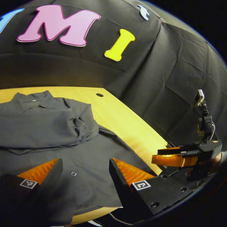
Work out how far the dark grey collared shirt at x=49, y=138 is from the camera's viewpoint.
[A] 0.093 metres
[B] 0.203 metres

[B]

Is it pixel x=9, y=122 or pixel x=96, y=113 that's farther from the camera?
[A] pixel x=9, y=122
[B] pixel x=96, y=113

[B]

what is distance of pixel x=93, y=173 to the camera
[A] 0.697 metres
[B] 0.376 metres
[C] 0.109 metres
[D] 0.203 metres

[D]

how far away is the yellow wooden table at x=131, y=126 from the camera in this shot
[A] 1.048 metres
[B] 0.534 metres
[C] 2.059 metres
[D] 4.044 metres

[B]

